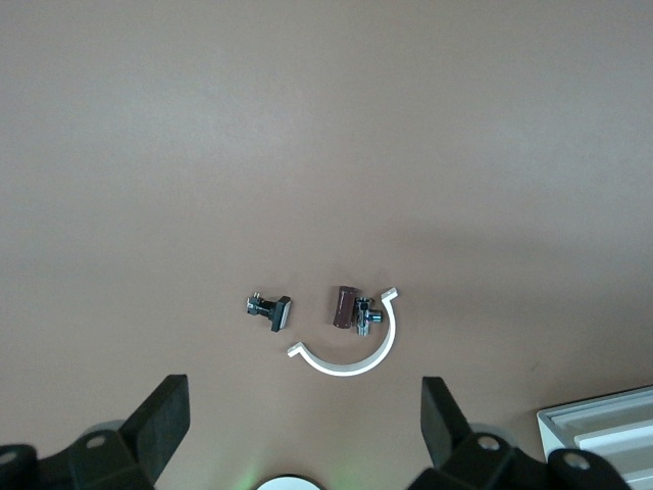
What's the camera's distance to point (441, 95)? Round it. 22 in
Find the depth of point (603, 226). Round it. 24 in
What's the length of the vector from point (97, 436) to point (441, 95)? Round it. 23 in
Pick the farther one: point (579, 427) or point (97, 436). Point (579, 427)
